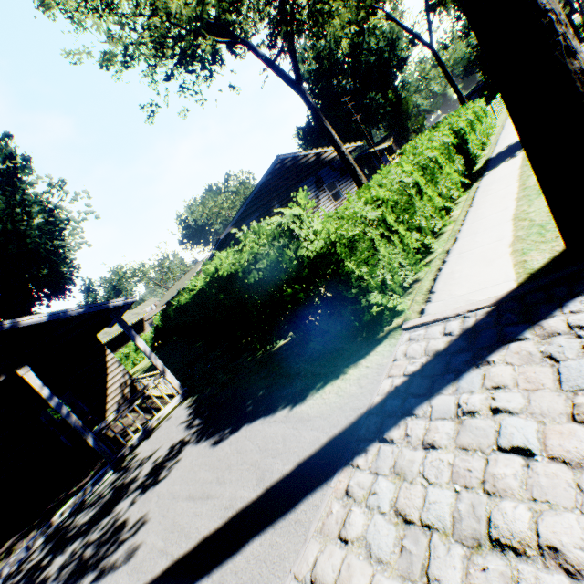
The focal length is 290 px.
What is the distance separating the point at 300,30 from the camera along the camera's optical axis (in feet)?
47.6

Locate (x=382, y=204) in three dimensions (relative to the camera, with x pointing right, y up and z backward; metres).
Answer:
(1.94, 1.86, -6.23)

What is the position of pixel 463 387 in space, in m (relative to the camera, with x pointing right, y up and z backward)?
(1.90, -1.06, -3.24)

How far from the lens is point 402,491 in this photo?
268cm

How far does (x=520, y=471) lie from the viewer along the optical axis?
2.23 meters

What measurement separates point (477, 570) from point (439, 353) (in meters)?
2.41

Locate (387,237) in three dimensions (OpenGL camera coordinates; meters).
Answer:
(2.03, 1.15, -6.20)

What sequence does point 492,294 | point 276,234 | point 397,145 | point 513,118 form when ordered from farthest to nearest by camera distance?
point 397,145 > point 276,234 > point 492,294 > point 513,118

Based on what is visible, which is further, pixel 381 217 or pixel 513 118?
pixel 381 217

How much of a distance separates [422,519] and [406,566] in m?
0.34

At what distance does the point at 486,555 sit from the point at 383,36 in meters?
83.3

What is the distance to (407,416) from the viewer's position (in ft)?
11.1

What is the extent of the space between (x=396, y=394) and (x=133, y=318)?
151 ft

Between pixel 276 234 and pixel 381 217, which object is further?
pixel 381 217

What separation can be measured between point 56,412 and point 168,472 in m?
29.4

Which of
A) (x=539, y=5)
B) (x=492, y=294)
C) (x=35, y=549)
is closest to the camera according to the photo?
(x=539, y=5)

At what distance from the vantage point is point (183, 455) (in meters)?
6.15

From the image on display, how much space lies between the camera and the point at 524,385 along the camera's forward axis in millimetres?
2801

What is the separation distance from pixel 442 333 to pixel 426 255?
371cm

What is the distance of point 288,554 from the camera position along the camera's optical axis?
288 centimetres

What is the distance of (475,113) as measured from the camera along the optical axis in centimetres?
1588

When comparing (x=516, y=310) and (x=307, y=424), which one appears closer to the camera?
(x=516, y=310)

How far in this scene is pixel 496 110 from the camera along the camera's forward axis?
23.1 metres
